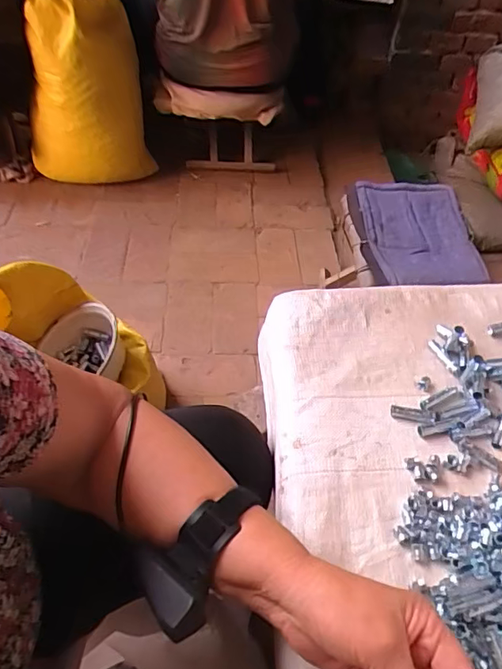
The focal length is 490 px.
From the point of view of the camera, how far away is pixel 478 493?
0.45 m

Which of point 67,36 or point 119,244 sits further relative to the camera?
point 119,244

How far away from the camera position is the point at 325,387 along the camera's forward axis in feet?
1.67

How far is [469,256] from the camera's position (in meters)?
1.01

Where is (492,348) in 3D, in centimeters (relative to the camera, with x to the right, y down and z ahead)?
(27.7, 1.6, 55.3)

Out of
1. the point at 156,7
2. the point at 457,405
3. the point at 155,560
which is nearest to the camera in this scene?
the point at 155,560

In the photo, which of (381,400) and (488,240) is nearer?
(381,400)

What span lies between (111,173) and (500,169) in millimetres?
1402

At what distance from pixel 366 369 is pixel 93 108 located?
3.583 feet

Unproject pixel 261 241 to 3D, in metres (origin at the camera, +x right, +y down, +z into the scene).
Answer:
(0.033, -0.277, 1.471)

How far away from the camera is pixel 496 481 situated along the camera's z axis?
0.45 meters

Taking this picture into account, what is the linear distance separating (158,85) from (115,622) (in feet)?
4.22

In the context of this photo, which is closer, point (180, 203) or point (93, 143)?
point (93, 143)

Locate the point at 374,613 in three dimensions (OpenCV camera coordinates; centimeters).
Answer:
(7.7, 17.5, 30.2)

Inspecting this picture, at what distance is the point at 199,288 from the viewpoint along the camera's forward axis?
130.0cm

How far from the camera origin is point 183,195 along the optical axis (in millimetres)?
1529

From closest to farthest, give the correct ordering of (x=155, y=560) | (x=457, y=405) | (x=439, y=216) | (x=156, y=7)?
(x=155, y=560)
(x=457, y=405)
(x=439, y=216)
(x=156, y=7)

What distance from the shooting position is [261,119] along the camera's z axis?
1454mm

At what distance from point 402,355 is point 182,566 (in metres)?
0.32

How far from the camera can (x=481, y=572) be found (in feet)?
1.31

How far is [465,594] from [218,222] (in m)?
1.25

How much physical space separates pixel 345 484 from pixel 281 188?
1.27 m

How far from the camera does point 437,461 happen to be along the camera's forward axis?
46.3 centimetres
